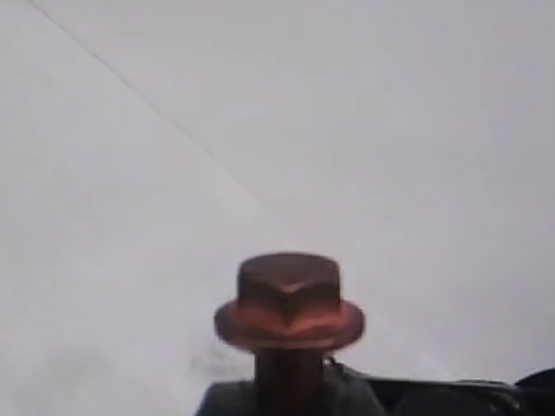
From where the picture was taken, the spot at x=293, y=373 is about 10.3 cm away.
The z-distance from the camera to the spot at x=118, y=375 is 46.8 cm.
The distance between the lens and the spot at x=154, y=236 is 57.3 cm.
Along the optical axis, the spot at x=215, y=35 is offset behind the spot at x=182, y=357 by 13.3 cm.
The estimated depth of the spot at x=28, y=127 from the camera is 57.7 cm.
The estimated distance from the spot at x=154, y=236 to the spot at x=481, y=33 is 26.8 cm.
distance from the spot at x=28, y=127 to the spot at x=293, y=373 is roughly 51.3 cm
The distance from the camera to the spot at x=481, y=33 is 56.7 cm.
